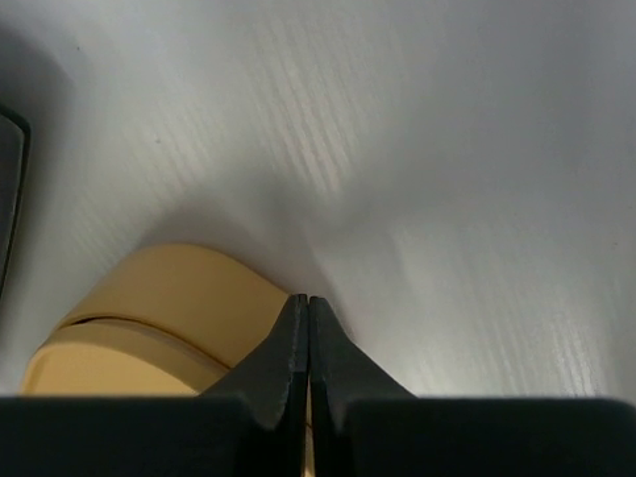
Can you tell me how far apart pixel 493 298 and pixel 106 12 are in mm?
136

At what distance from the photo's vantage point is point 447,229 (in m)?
0.147

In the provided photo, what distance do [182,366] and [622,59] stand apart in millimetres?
124

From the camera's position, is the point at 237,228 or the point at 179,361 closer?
the point at 179,361

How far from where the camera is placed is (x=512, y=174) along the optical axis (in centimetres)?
13.3

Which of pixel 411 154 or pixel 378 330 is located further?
pixel 378 330

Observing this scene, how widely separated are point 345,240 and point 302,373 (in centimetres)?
7.3

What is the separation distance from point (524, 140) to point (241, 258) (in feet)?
0.310

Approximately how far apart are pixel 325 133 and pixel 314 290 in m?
0.056

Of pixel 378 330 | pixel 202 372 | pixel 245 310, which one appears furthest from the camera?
pixel 378 330

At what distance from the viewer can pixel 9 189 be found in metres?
0.151

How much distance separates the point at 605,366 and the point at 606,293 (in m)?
0.029

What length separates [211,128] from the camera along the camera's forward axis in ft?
0.485

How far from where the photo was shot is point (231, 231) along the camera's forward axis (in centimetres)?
16.8

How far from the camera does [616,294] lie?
144mm

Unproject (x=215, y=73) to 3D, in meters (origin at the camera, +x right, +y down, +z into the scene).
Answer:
(-0.028, -0.044, 0.138)

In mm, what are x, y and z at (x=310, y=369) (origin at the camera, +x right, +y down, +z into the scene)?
(-1, 24, 93)

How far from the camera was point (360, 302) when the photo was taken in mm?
170

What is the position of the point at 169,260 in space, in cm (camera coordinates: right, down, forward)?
(-4.6, 0.7, 15.9)

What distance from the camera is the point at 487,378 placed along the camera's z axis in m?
0.175

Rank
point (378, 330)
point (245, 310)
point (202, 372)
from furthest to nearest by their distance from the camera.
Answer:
point (378, 330) → point (245, 310) → point (202, 372)

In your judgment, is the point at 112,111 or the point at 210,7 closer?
the point at 210,7

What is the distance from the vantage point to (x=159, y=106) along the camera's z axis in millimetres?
148
